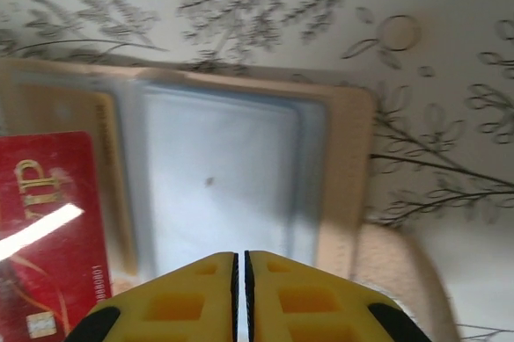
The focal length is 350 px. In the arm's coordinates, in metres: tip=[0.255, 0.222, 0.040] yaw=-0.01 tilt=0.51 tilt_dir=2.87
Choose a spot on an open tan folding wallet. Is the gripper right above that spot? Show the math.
Open tan folding wallet: pixel (217, 163)
Where the gripper would land: (272, 227)
Gap right in the image ~ -0.019 m
Gap up in the image ~ 0.019 m
Image right, in the arm's axes = (cos(yaw), sin(yaw)) = (cos(-0.01), sin(-0.01)) = (1.000, -0.010)
Image up, in the arm's axes = (-sin(yaw), cos(yaw)) = (0.010, 1.000)
Move = gap right * image right + gap up * image up = -0.019 * (1.000, -0.010) + 0.019 * (0.010, 1.000) = (-0.019, 0.019) m
Goal = tip + move = (0.255, 0.222) + (-0.019, 0.019) = (0.236, 0.241) m
Distance to move = sqrt((-0.019)**2 + 0.019**2) = 0.027 m
Lined up (within 0.02 m)? 0.027 >= 0.02, so no
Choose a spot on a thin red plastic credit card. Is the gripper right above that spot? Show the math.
Thin red plastic credit card: pixel (33, 224)
Where the gripper would land: (272, 227)
Gap right in the image ~ -0.075 m
Gap up in the image ~ -0.002 m
Image right, in the arm's axes = (cos(yaw), sin(yaw)) = (cos(-0.01), sin(-0.01)) = (1.000, -0.010)
Image up, in the arm's axes = (-sin(yaw), cos(yaw)) = (0.010, 1.000)
Move = gap right * image right + gap up * image up = -0.075 * (1.000, -0.010) + (-0.002) * (0.010, 1.000) = (-0.075, -0.001) m
Goal = tip + move = (0.255, 0.222) + (-0.075, -0.001) = (0.180, 0.221) m
Distance to move = sqrt((-0.075)**2 + (-0.001)**2) = 0.075 m
Lined up (within 0.02 m)? 0.075 >= 0.02, so no
